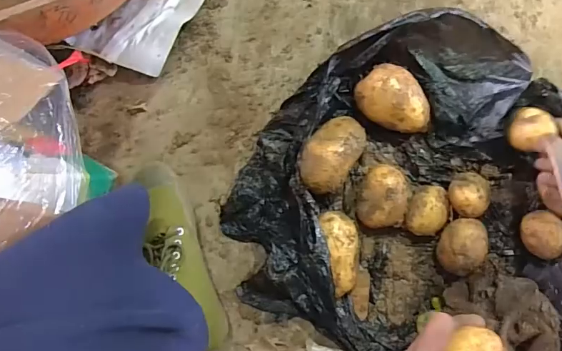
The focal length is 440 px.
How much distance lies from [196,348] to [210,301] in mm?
95

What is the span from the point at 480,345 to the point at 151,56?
20.87 inches

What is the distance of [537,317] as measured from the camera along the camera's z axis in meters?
0.479

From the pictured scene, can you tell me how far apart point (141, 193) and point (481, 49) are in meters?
0.447

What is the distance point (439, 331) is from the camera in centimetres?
28.6

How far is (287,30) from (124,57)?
0.755 feet

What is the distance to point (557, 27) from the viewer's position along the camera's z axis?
22.23 inches

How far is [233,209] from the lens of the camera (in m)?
0.556

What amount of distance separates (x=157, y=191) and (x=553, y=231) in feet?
1.700

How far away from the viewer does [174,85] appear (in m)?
0.598

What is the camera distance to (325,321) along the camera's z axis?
52.3 centimetres

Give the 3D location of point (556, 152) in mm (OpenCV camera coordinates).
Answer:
(299, -36, 421)

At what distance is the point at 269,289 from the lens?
0.537m

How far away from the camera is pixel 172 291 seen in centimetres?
44.5

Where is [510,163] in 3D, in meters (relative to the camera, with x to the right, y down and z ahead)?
(0.310, -0.025, 0.546)

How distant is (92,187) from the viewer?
1.926 feet

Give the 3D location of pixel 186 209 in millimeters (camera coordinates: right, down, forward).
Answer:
(-120, 37, 549)
